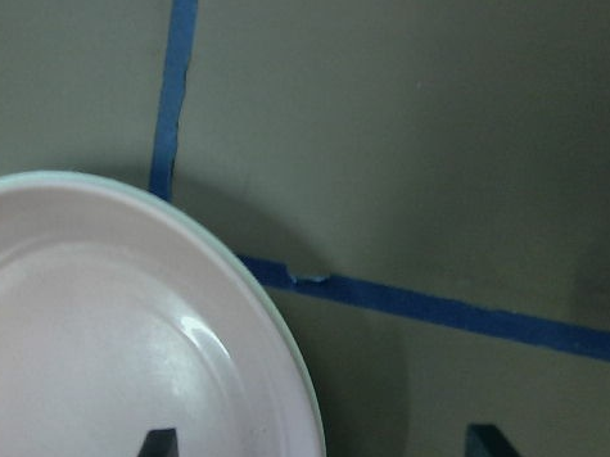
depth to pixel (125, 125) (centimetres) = 23.0
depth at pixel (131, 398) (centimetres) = 23.2
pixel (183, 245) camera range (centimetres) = 20.3
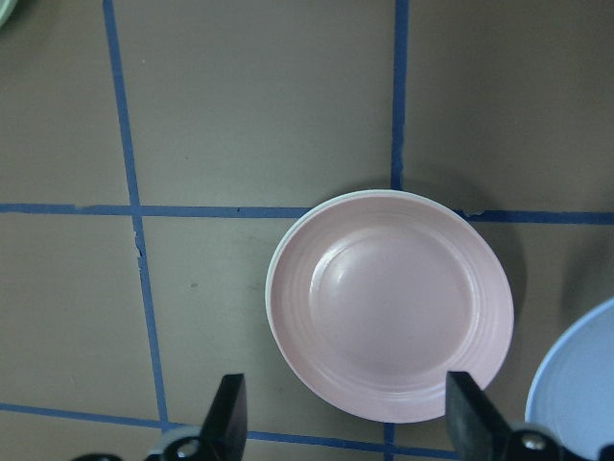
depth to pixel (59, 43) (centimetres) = 39.4
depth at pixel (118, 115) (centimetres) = 40.3
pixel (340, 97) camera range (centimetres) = 36.6
